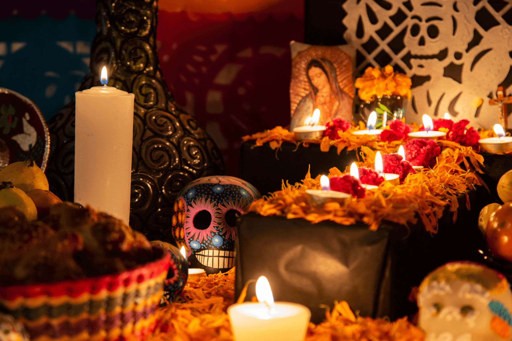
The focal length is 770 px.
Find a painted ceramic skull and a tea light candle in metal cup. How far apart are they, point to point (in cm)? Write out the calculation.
Painted ceramic skull: pixel (211, 220), depth ≈ 79.6 cm
Tea light candle in metal cup: pixel (326, 194), depth ≈ 64.3 cm
Gap in the image plane ≈ 11.0 cm
Depth gap = 79.6 − 64.3 = 15.3 cm
Total distance = √(gap in the image plane² + depth gap²) = √(11.0² + 15.3²) = 18.8 cm
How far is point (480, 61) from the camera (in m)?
1.163
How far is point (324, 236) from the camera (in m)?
0.626
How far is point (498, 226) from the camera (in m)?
0.704
